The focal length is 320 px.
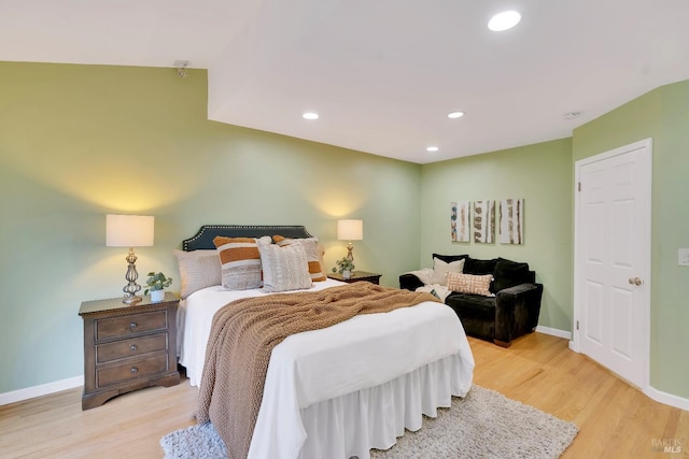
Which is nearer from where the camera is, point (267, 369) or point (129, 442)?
point (267, 369)

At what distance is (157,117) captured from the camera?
302cm

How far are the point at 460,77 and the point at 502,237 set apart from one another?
9.25ft

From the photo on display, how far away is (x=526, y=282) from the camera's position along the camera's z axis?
162 inches

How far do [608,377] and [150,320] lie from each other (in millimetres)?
4018

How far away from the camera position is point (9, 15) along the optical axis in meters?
2.03

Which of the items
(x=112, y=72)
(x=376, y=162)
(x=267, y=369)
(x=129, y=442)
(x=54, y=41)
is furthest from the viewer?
(x=376, y=162)

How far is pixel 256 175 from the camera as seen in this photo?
12.0 feet

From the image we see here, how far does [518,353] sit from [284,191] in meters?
3.20

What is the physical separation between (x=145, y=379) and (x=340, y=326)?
1.84 metres

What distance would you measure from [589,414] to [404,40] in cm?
287

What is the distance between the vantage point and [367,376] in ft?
5.80

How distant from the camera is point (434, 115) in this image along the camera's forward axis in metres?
3.09

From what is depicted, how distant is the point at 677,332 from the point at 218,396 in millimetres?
3360

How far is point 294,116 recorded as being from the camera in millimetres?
3170

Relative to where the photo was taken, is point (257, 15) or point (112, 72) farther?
point (112, 72)

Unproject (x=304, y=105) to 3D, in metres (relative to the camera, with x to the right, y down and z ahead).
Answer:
(-0.37, -1.13, 2.89)

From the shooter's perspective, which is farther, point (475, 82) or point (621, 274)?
point (621, 274)

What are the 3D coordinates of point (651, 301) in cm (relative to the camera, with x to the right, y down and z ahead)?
(249, 58, 257)

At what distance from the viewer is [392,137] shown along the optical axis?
3855 mm

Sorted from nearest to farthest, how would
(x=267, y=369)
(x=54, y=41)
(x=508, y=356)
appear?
(x=267, y=369), (x=54, y=41), (x=508, y=356)

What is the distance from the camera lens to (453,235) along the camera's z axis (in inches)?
197

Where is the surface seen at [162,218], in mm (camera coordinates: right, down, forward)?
(-1757, -104, 3051)
